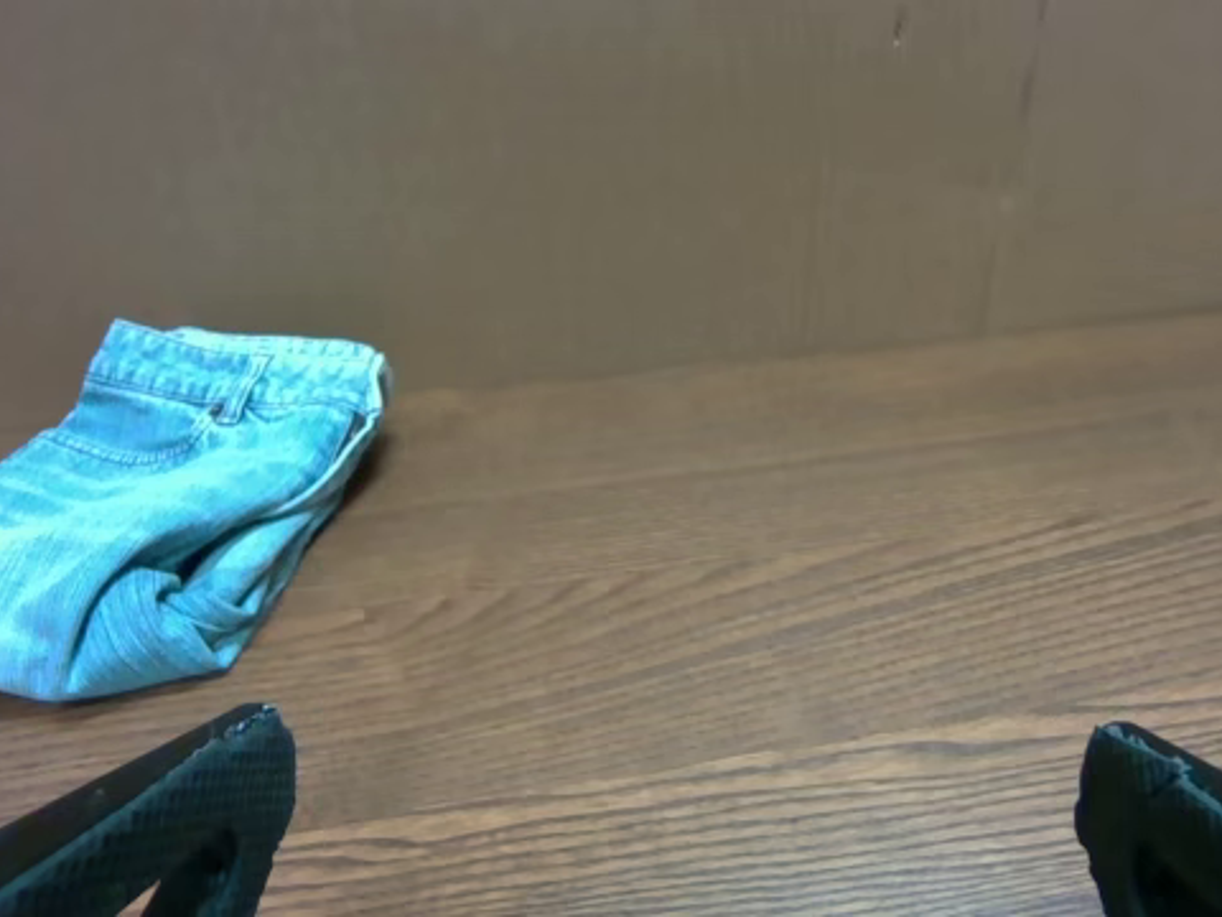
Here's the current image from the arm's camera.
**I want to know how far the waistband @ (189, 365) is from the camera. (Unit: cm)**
49 centimetres

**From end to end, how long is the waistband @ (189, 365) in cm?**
18 centimetres

